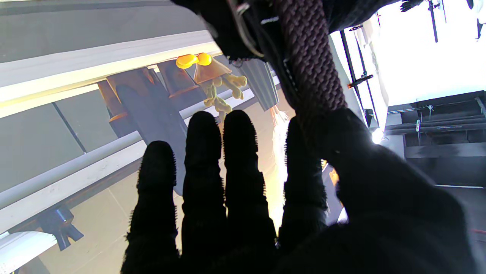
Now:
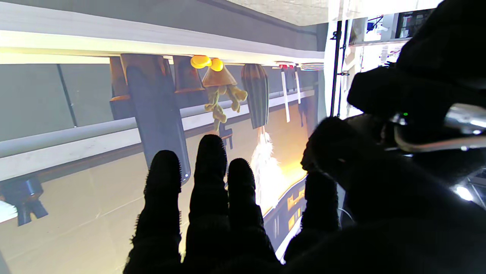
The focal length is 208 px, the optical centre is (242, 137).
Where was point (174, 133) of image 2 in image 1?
[180, 136]
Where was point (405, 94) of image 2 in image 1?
moved
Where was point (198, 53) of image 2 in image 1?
[181, 54]
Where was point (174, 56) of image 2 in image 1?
[158, 64]
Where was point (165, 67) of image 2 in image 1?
[152, 76]
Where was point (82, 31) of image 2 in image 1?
[66, 68]
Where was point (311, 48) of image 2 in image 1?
hidden
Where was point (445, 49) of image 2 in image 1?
moved
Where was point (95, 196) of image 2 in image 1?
[122, 211]
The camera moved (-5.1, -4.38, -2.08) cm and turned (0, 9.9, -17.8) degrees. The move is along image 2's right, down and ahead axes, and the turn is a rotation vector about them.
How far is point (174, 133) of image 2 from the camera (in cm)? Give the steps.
Match in image 1: (180, 136)
Lens distortion: small
Corrected for the turn = (180, 136) rotated by (0, -9.9, 17.8) degrees = (143, 110)
Parallax in x = 143 - 174 = -31 px
Pixels from centre = 143 - 242 = -99 px
Depth = (focal length * move right - pixels from centre * move ahead) / parallax = (208 * (-5.1) - (-99) * (-2.08)) / (-31) = (-1060.8 - 205.92) / (-31) = -1266.72 / (-31) = 40.9 cm
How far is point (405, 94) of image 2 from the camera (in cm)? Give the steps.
Match in image 1: it moved, so can't triangulate
Depth by eye ~ 10.5 cm
